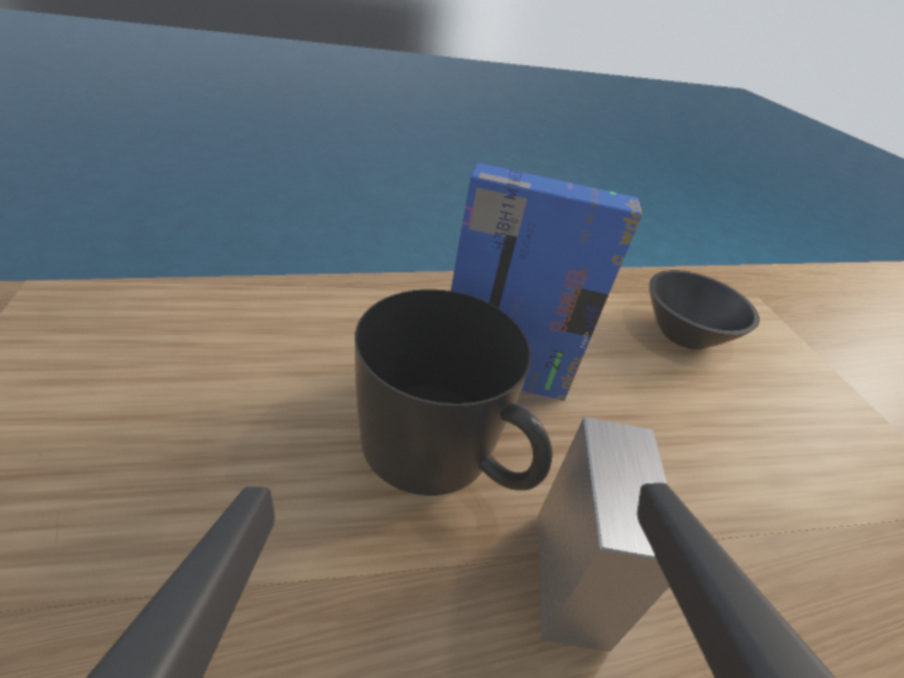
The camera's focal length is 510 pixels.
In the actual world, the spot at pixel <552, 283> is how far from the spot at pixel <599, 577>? Roughly 16.6 cm.
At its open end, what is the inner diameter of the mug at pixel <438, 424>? Roughly 9.0 cm.
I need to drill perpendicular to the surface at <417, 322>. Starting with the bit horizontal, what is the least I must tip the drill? Roughly 3 deg.
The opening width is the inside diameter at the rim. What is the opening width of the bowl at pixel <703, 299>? Roughly 8.3 cm.
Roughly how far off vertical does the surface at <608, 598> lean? Roughly 0 deg.
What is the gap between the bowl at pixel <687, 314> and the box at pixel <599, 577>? Roughly 18.8 cm.
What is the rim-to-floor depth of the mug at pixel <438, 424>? Roughly 7.5 cm.
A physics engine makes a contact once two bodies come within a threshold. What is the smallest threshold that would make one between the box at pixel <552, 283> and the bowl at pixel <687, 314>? Roughly 10.0 cm.
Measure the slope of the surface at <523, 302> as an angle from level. Roughly 90 deg.
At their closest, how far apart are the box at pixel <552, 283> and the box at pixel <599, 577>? Roughly 9.6 cm.
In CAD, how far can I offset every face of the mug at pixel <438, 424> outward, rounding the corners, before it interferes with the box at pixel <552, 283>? Roughly 1.6 cm.
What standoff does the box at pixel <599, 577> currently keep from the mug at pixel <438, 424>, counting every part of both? Roughly 0.5 cm.
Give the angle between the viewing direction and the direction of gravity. Roughly 51 deg.
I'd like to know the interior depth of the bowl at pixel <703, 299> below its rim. Roughly 3.5 cm.
